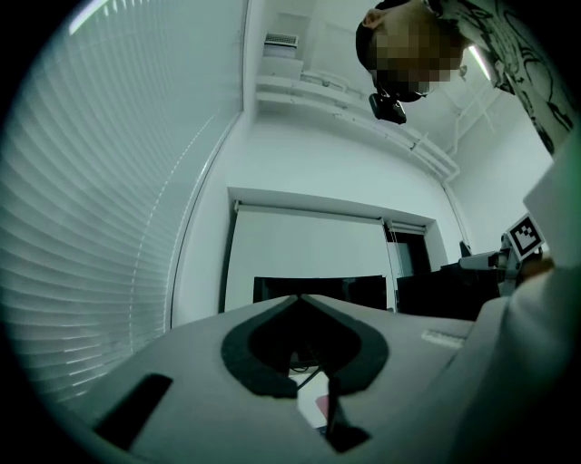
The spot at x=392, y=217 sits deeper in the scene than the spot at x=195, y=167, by 0.682 m.
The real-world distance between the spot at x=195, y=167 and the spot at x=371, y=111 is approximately 1.713 m.
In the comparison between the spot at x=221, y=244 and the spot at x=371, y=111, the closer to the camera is the spot at x=221, y=244.
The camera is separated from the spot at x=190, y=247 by 0.457 m.
